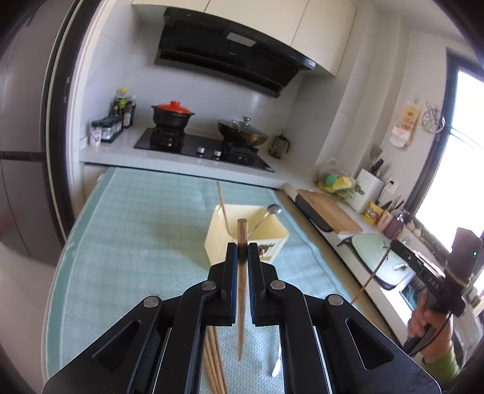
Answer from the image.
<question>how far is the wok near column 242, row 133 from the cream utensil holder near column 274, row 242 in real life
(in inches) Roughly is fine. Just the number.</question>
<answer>27</answer>
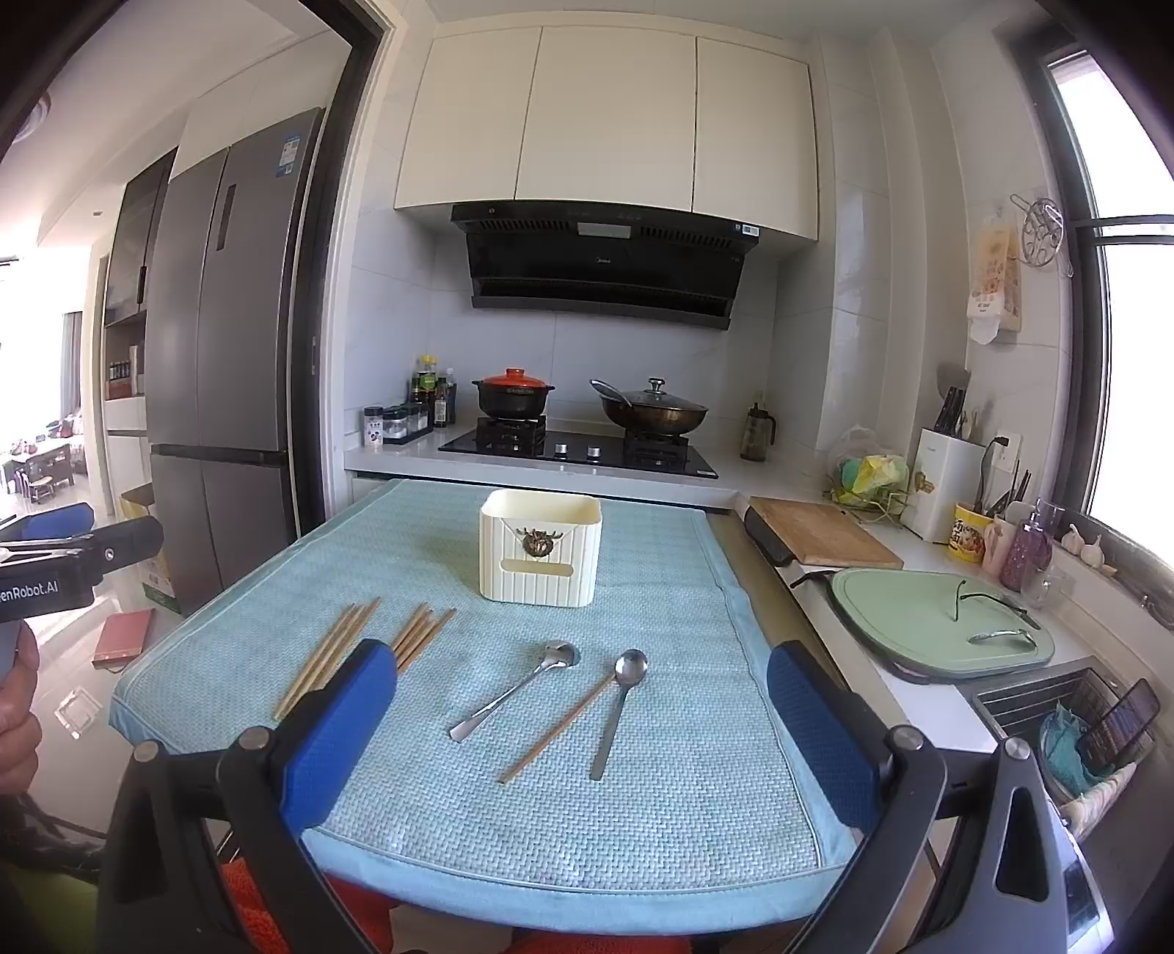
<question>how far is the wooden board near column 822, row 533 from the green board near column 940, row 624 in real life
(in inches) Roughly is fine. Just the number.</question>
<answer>12</answer>
